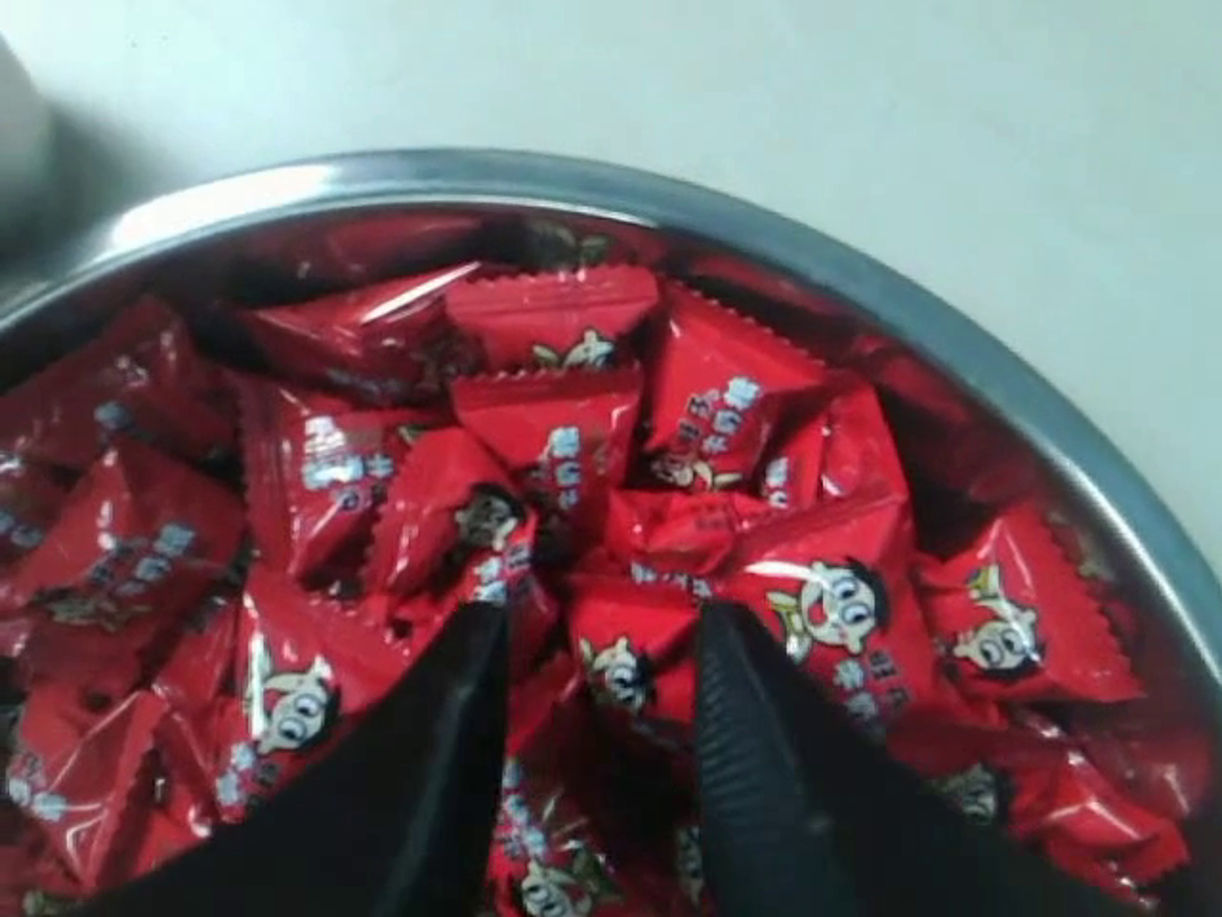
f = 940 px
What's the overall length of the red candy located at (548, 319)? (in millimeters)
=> 27 mm
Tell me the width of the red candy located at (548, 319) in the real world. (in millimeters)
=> 13 mm
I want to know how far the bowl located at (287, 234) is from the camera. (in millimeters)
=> 137 mm
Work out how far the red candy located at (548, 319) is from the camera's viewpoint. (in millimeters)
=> 136 mm
